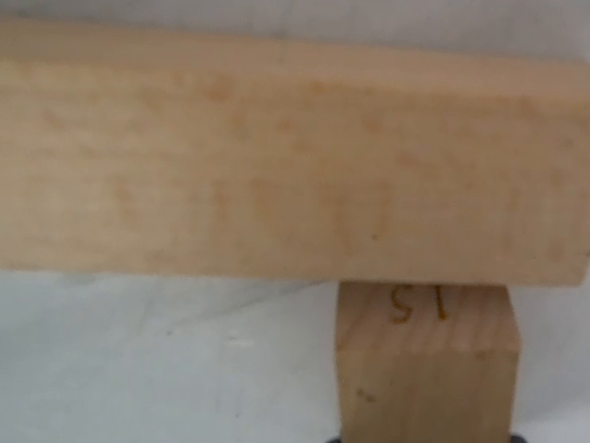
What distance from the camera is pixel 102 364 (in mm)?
100

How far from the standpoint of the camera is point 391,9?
64 mm

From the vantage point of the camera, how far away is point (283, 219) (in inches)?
2.60

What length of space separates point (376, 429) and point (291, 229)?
0.031 meters

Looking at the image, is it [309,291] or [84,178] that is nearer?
[84,178]

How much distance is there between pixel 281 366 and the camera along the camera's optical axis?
0.098 m

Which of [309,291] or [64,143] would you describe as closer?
[64,143]

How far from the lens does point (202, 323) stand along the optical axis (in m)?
0.094

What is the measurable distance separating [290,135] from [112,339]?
0.053 metres

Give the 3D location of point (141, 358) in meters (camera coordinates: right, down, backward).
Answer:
(-0.024, 0.020, -0.099)

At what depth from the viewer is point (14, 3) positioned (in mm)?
71

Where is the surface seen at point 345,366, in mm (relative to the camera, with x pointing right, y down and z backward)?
(7, 18, -73)

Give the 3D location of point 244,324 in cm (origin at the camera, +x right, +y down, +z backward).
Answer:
(-0.7, 1.5, -9.4)

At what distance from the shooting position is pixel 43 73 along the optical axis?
60 millimetres

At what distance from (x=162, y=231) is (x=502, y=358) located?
1.78 inches

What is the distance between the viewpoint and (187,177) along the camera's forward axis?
0.065 m

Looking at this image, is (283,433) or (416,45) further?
(283,433)

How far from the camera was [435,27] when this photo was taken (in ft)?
0.211

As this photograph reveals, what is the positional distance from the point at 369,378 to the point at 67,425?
0.198ft

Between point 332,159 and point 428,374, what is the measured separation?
0.031 m

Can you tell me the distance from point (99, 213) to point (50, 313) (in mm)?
33
